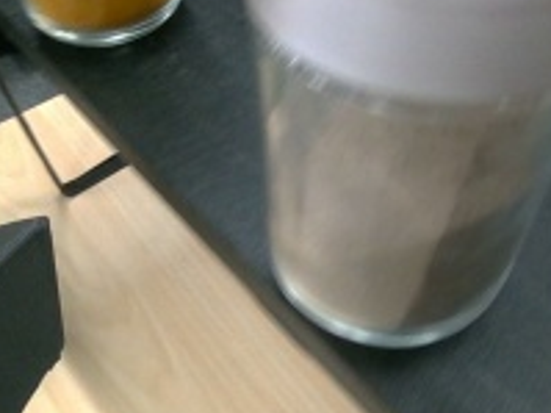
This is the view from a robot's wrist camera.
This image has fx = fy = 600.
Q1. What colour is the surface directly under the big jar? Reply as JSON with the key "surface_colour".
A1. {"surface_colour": "dark grey"}

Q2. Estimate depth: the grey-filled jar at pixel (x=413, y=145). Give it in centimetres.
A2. approximately 10.1 cm

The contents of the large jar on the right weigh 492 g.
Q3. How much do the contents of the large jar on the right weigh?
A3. The contents of the large jar weigh 492 g.

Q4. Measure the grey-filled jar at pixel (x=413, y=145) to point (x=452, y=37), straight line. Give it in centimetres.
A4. approximately 2.1 cm

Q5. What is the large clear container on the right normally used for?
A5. It is normally used for storing dry contents and keeping them covered.

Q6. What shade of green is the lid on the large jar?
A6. Not green; the lid is whitish.

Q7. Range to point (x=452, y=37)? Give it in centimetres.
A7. approximately 8.7 cm

